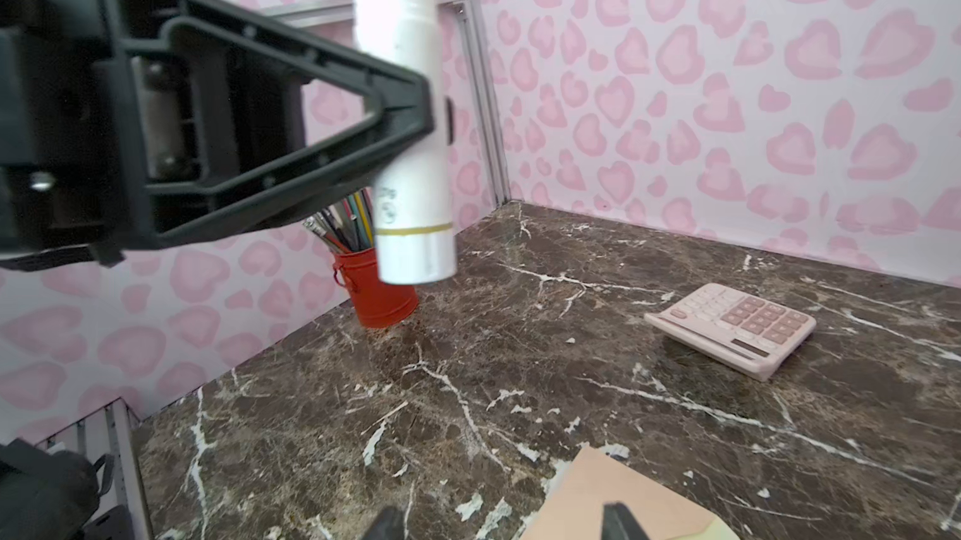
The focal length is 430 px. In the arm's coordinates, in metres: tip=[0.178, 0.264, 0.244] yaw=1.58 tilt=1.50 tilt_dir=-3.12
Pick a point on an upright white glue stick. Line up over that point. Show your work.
Upright white glue stick: pixel (396, 4)
Spot straight below the gripper: below the image
Gap right in the image ≈ -0.009 m
Gap up in the image ≈ 0.080 m
Image right, in the arm's axes = (cos(yaw), sin(yaw)) = (cos(1.58), sin(1.58)) = (-0.009, 1.000)
Image up, in the arm's axes = (-sin(yaw), cos(yaw)) = (-1.000, -0.009)
Move = gap right × image right + gap up × image up = -0.009 × (-0.009, 1.000) + 0.080 × (-1.000, -0.009) = (-0.080, -0.010) m
Target = tip + move = (0.178, 0.264) + (-0.080, -0.010) = (0.098, 0.254) m
Length of the move = √((-0.080)² + (-0.010)²) = 0.081 m
Already lined up (within 0.02 m)? 0.081 ≥ 0.02, so no
